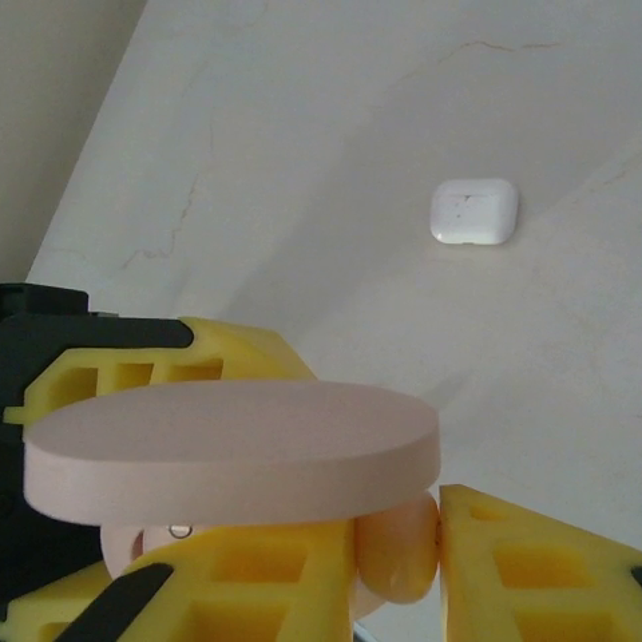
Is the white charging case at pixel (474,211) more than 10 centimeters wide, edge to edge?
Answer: no
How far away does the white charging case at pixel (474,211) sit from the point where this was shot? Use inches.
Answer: roughly 13.7 inches
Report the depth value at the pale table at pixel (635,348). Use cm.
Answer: roughly 31.1 centimeters
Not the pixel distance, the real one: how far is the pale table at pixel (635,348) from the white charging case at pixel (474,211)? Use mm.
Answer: roughly 132 millimeters
